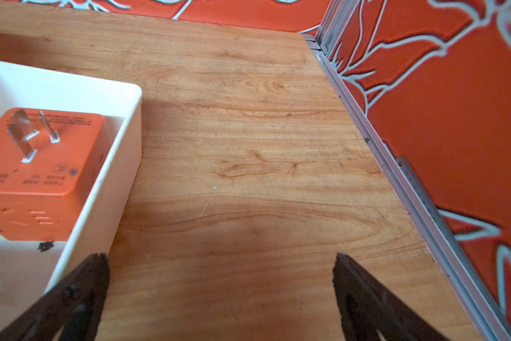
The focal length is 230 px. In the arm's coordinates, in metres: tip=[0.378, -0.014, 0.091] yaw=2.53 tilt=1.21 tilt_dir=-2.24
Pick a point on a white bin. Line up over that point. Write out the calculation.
White bin: at (121, 138)
Going straight down, the gripper lands at: (208, 302)
Offset right in the picture ~ -0.063 m
Offset up in the picture ~ 0.064 m
Picture right, in the arm's axes = (cos(yaw), sin(yaw)) = (cos(2.53), sin(2.53)) = (-0.819, 0.574)
Picture up, in the arm's axes = (-sin(yaw), cos(yaw)) = (-0.574, -0.819)
Move = offset right * picture right + offset up * picture up = -0.063 * (-0.819, 0.574) + 0.064 * (-0.574, -0.819) = (0.015, -0.089) m
Target = tip + move = (0.378, -0.014) + (0.015, -0.089) = (0.393, -0.103) m
Length of the move = sqrt(0.015**2 + (-0.089)**2) = 0.090 m
Already lined up (within 0.02 m)? 0.090 >= 0.02, so no
